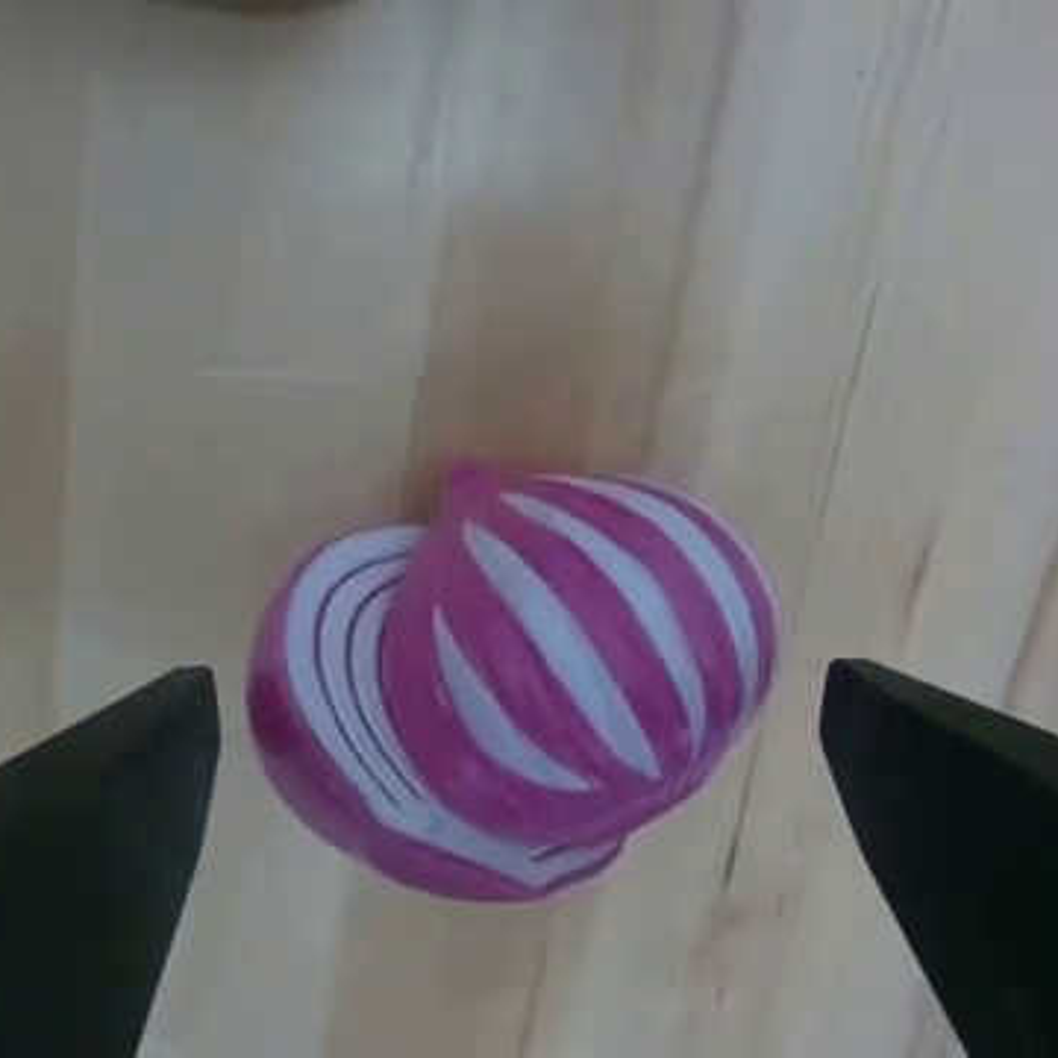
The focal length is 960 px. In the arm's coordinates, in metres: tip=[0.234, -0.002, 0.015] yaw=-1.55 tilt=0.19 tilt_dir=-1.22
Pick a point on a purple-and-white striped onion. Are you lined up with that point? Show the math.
Purple-and-white striped onion: at (515, 683)
Going straight down, the gripper lands at: (524, 699)
Error right in the image ≈ -0.003 m
Error up in the image ≈ 0.005 m
Image right, in the arm's axes = (cos(yaw), sin(yaw)) = (cos(-1.55), sin(-1.55)) = (0.021, -1.000)
Image up, in the arm's axes = (-sin(yaw), cos(yaw)) = (1.000, 0.021)
Move = error right × image right + error up × image up = -0.003 × (0.021, -1.000) + 0.005 × (1.000, 0.021) = (0.005, 0.003) m
New position = tip + move = (0.234, -0.002) + (0.005, 0.003) = (0.239, 0.001) m
Length of the move = √(0.005² + 0.003²) = 0.006 m
Lined up (within 0.02 m)? 0.006 < 0.02, so yes
